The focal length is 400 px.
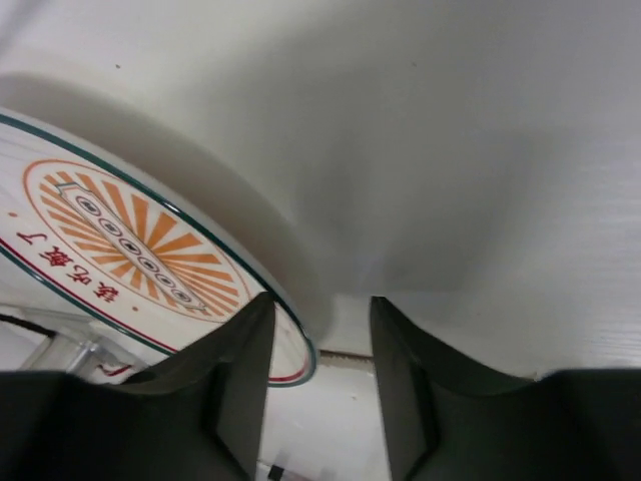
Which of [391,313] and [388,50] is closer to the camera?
[388,50]

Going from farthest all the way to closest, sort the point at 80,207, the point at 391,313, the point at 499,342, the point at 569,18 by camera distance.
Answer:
the point at 80,207
the point at 499,342
the point at 391,313
the point at 569,18

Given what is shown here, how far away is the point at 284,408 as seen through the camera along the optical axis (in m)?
0.342

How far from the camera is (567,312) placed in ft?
0.381

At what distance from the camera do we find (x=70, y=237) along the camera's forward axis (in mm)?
196

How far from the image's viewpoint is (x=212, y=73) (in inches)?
3.86

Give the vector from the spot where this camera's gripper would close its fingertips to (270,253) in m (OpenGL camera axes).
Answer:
(-0.019, 0.019, -0.006)

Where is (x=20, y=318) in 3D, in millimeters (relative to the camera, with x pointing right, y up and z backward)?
(-395, -93, -501)

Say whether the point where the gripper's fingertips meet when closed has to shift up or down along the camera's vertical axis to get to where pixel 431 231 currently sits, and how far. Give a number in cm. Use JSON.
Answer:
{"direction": "up", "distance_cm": 2.5}

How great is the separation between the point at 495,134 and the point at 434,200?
0.97 inches

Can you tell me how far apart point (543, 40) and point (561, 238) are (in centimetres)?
5.0

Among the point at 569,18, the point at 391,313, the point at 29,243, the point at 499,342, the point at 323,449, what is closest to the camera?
the point at 569,18

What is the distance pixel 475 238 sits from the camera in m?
0.108

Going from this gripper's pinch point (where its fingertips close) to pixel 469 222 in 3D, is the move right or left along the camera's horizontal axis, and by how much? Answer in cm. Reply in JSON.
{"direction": "right", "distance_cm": 4.0}

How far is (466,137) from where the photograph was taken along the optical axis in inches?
3.38

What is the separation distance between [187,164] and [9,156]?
7.5cm

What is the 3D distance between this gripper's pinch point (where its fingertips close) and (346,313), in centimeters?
2.4

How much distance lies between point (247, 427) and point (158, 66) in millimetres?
95

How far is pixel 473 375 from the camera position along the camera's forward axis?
7.3 cm

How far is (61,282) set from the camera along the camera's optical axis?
0.237 metres

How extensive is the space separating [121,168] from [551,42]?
108mm

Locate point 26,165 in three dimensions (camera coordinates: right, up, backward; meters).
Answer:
(-0.114, 0.030, -0.148)

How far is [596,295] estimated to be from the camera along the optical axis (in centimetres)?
10.7

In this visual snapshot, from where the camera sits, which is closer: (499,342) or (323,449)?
(499,342)

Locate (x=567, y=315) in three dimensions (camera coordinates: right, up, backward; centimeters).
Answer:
(7.2, -2.1, -11.7)

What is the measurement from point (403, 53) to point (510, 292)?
0.078m
